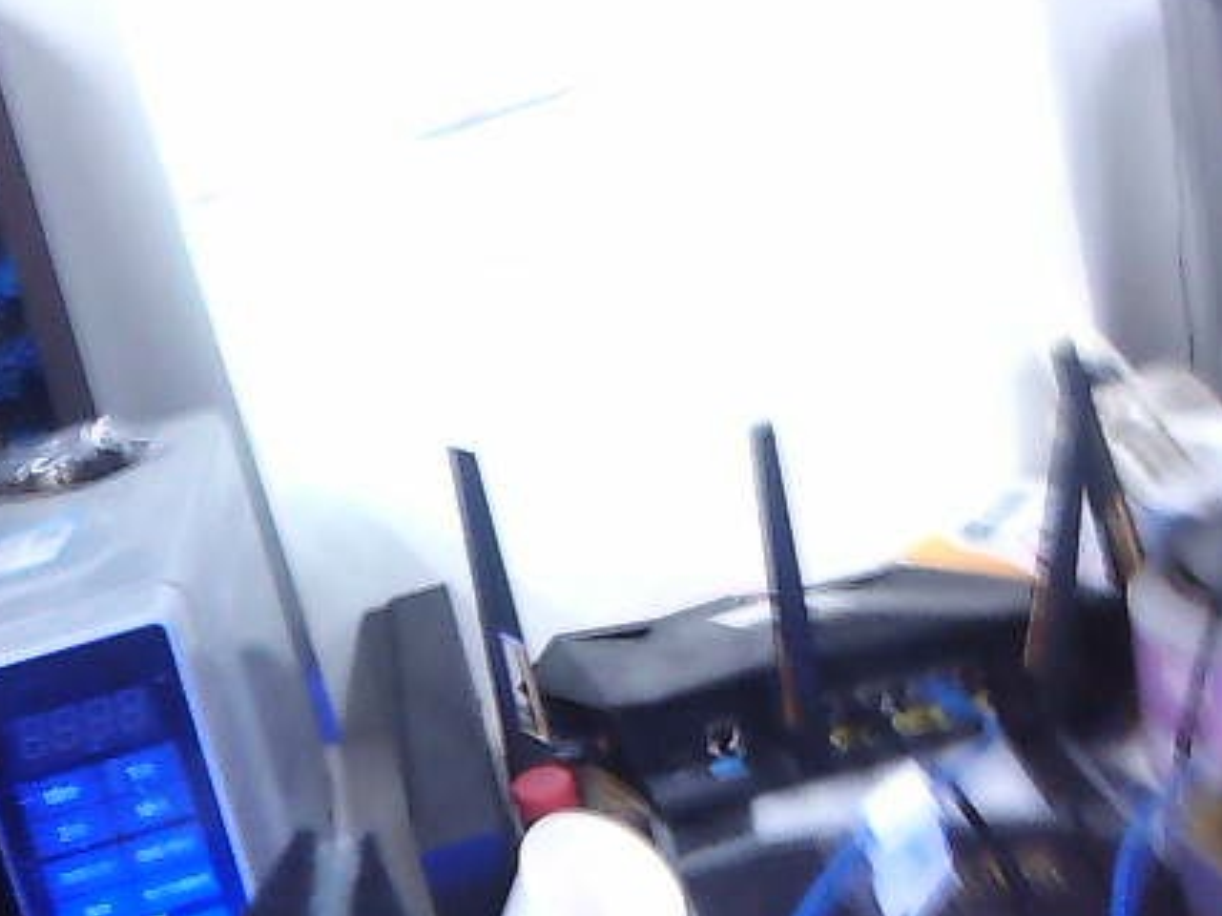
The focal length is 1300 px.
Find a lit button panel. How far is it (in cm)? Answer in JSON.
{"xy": [110, 848], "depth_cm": 45.7}
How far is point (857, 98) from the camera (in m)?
0.894
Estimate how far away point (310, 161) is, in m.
0.843
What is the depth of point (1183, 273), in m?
1.018
